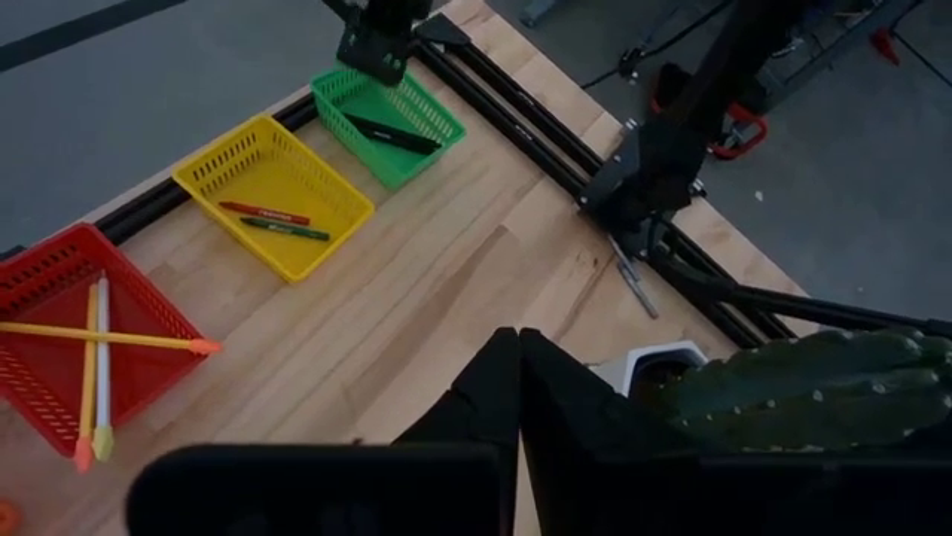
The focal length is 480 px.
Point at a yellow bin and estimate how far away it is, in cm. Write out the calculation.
Position in the image: (240, 161)
Edge pixels: (215, 143), (336, 248)
Size in the image = sqrt((336 - 215)**2 + (248 - 143)**2) = 160 px
Physical size ~ 15.1 cm
Depth = focal length * physical size / size in the image = 480 * 15.1 / 160 = 45.3 cm
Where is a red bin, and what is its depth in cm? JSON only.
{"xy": [60, 283], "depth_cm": 40.0}
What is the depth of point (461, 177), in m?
0.614
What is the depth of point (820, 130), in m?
2.624
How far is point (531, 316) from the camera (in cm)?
57.2
